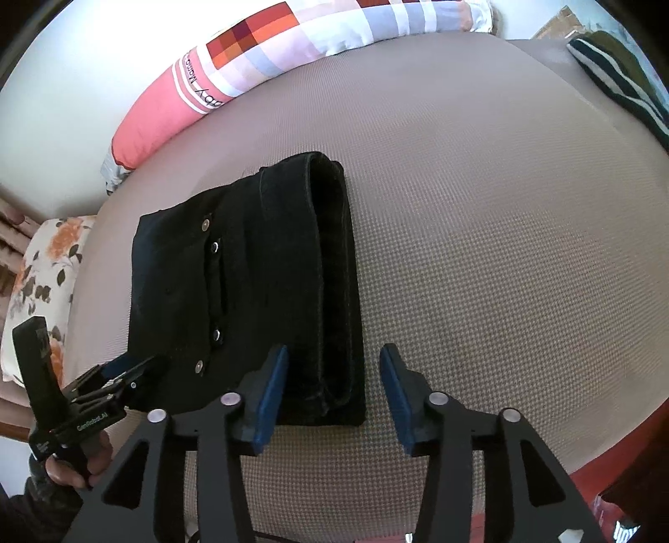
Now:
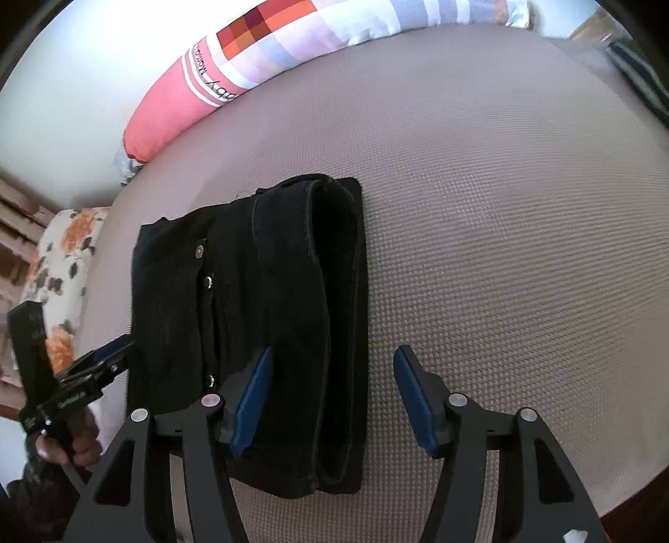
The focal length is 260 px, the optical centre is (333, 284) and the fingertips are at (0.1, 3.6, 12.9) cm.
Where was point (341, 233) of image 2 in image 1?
[334, 199]
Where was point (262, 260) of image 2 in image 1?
[269, 220]
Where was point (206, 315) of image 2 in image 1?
[214, 277]
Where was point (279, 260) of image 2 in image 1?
[284, 219]
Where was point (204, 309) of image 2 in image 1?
[211, 271]
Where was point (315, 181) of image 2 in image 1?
[311, 154]
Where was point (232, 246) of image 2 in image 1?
[240, 213]
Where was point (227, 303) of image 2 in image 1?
[237, 259]
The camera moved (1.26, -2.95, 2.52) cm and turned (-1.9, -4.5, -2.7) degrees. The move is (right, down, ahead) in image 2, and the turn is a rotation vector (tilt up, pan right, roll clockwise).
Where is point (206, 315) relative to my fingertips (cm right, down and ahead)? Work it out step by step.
Match in image 1: (214, 277)
Lens distortion: too large to triangulate
Depth ≈ 15.6 cm
Right of the camera ≈ -8.4 cm
Down from the camera ≈ 2.1 cm
Offset = (right, down, depth) − fingertips = (-8.4, 2.1, 15.6) − (0.1, 3.6, 12.9) = (-8.5, -1.5, 2.7) cm
Between the fingers? no
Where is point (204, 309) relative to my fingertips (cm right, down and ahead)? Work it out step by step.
Match in image 1: (211, 271)
Lens distortion: too large to triangulate
Depth ≈ 15.8 cm
Right of the camera ≈ -8.7 cm
Down from the camera ≈ 1.7 cm
Offset = (right, down, depth) − fingertips = (-8.7, 1.7, 15.8) − (0.1, 3.6, 12.9) = (-8.8, -1.9, 2.9) cm
Between the fingers? no
